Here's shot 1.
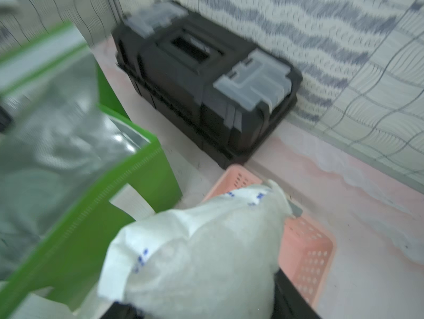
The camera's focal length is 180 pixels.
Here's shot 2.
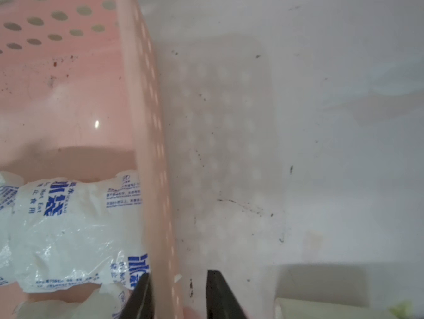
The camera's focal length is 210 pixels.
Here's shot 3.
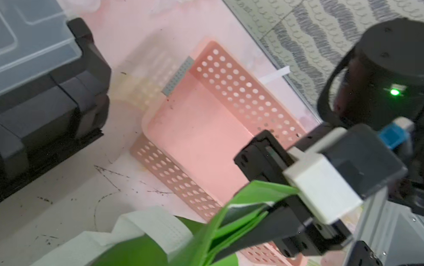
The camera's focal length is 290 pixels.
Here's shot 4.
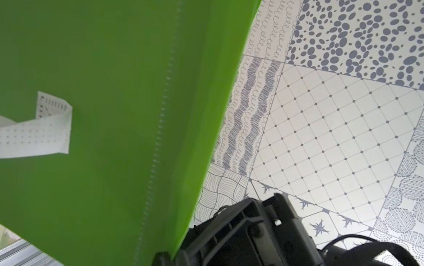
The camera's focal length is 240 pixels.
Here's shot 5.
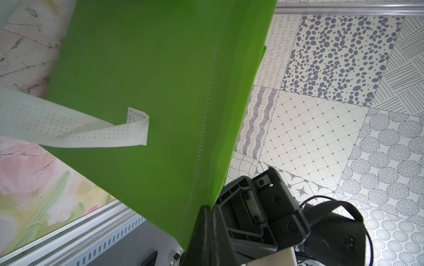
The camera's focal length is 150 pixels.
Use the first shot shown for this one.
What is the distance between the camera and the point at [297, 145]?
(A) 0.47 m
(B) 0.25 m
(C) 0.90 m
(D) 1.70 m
(A) 0.47 m
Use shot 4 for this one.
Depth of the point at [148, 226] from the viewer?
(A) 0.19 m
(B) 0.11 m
(B) 0.11 m
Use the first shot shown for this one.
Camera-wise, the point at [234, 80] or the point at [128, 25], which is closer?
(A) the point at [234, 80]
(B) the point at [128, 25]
(A) the point at [234, 80]
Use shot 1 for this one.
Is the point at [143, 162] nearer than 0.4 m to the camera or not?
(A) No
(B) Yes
(B) Yes
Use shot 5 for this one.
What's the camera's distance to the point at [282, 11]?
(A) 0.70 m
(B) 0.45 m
(A) 0.70 m
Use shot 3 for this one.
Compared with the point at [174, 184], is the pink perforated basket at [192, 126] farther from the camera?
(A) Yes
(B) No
(A) Yes
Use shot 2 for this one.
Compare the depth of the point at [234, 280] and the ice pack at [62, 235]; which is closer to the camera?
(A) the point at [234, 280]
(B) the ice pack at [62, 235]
(B) the ice pack at [62, 235]
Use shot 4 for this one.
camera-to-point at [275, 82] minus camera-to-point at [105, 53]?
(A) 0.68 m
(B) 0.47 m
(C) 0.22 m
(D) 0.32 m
(A) 0.68 m
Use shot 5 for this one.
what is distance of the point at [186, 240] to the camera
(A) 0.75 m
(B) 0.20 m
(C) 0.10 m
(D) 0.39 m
(C) 0.10 m
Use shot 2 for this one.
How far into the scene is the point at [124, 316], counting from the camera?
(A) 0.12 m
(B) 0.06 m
(B) 0.06 m
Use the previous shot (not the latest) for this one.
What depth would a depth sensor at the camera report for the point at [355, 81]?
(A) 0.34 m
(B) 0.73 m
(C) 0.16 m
(B) 0.73 m
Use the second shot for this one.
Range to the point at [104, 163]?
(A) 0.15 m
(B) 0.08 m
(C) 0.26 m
(A) 0.15 m
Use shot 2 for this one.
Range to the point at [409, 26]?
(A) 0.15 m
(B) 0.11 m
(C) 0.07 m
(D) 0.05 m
(A) 0.15 m
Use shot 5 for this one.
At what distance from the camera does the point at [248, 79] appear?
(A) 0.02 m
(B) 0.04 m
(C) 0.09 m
(C) 0.09 m
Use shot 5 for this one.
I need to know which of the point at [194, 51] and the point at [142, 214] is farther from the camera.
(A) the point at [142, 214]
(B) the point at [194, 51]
(A) the point at [142, 214]
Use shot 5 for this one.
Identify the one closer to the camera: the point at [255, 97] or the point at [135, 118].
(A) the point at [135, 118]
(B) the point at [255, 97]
(A) the point at [135, 118]
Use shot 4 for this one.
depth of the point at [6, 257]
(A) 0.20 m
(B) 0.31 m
(B) 0.31 m
